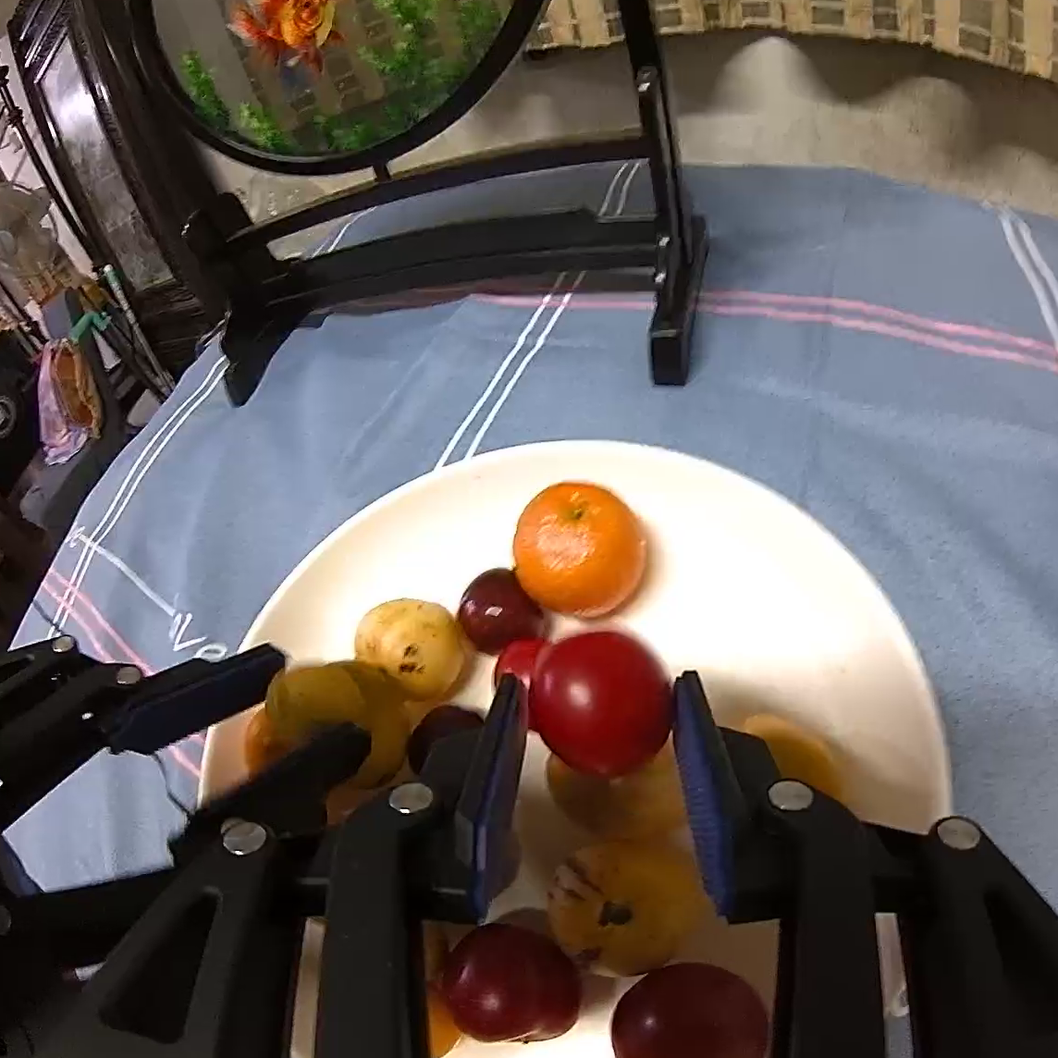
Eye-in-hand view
Input: To shift the view from the orange mandarin @ (x=576, y=548) toward the yellow-green fruit @ (x=331, y=699), should the camera pan right or left?
Output: Left
Input: Which sideways nudge to the orange mandarin @ (x=576, y=548) is the risky one with the yellow-green fruit @ (x=331, y=699) nearby, right or left from the camera's view?
Output: Left
Input: In a depth visualization where nearer surfaces are drawn brighter, which would appear brighter, the orange mandarin @ (x=576, y=548) or the red tomato @ (x=599, y=699)?
Output: The red tomato
